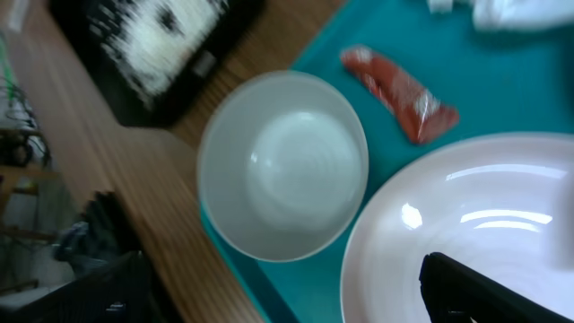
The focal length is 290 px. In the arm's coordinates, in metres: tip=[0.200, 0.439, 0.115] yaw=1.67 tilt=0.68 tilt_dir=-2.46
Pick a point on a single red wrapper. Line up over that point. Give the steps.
Single red wrapper: at (399, 94)
Going straight down, the gripper lands at: (341, 236)
Offset right in the image ≈ 0.033 m
Offset up in the image ≈ 0.091 m
Image right, in the arm's axes = (cos(yaw), sin(yaw)) = (cos(1.67), sin(1.67)) = (-0.099, 0.995)
Image up, in the arm's axes = (-sin(yaw), cos(yaw)) = (-0.995, -0.099)
Move = offset right × image right + offset up × image up = 0.033 × (-0.099, 0.995) + 0.091 × (-0.995, -0.099) = (-0.094, 0.024) m
Goal = tip + move = (0.200, 0.439) + (-0.094, 0.024) = (0.106, 0.463) m
Distance to move = √((-0.094)² + 0.024²) = 0.097 m
Already lined up (within 0.02 m)? 0.097 ≥ 0.02, so no
